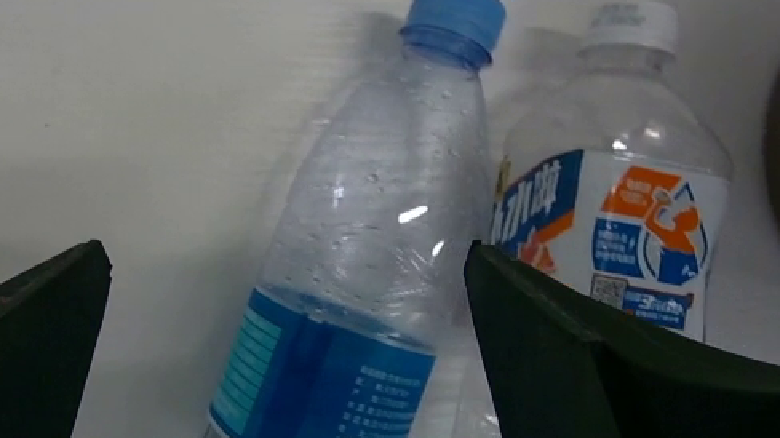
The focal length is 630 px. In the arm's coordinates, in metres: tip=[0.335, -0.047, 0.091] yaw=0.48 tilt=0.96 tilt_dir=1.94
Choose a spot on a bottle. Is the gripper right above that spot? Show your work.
Bottle: at (358, 296)
Going straight down, the gripper lands at: (264, 252)
Offset right in the image ≈ 0.026 m
Offset up in the image ≈ -0.013 m
Image right, in the arm's axes = (cos(yaw), sin(yaw)) = (cos(0.48), sin(0.48)) = (0.887, 0.462)
Image up, in the arm's axes = (-sin(yaw), cos(yaw)) = (-0.462, 0.887)
Move = offset right · image right + offset up · image up = 0.026 · (0.887, 0.462) + (-0.013) · (-0.462, 0.887) = (0.029, 0.000) m
New position = tip + move = (0.335, -0.047) + (0.029, 0.000) = (0.364, -0.047) m
Distance to move = √(0.029² + 0.000²) = 0.029 m
Lined up (within 0.02 m)? 0.029 ≥ 0.02, so no
